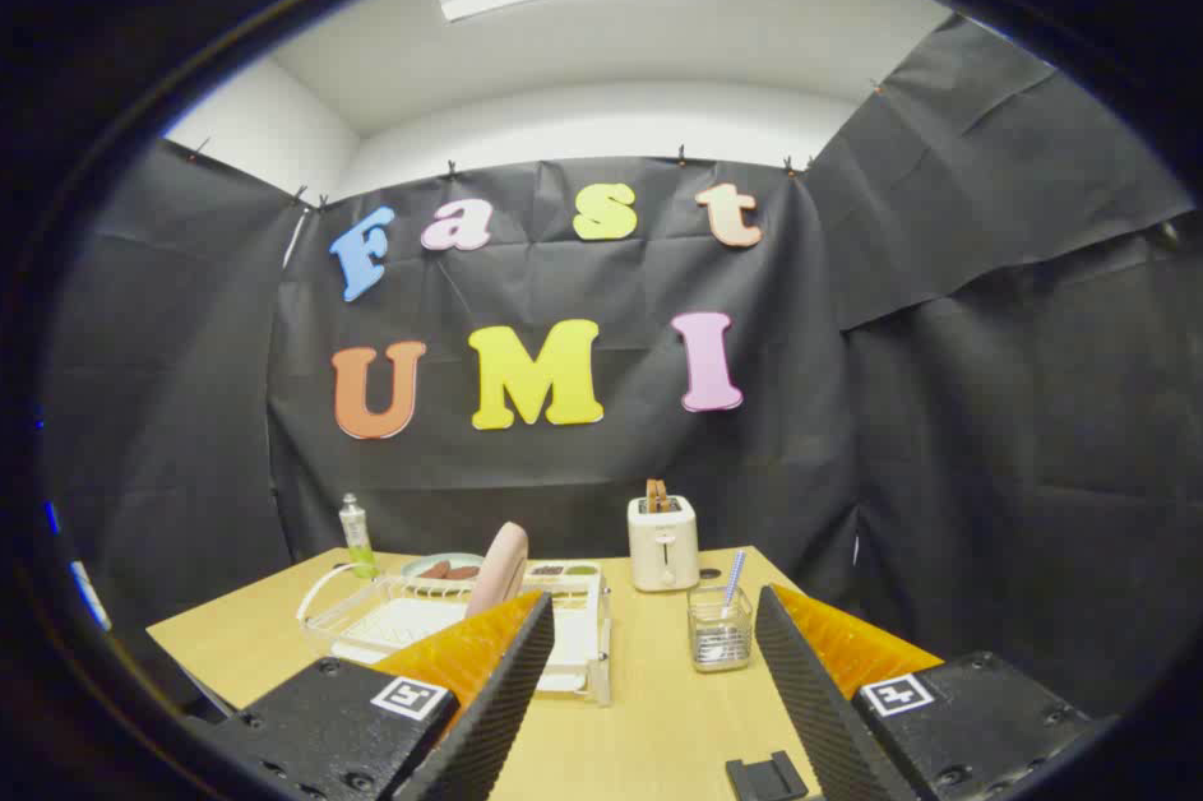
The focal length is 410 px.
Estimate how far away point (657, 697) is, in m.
0.377
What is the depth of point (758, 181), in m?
1.129
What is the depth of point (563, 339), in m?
1.050
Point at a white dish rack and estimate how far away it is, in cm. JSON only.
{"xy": [429, 616], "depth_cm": 54.0}
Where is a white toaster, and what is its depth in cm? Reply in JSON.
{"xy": [662, 542], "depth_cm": 71.3}
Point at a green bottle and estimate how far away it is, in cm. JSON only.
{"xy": [356, 536], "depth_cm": 67.3}
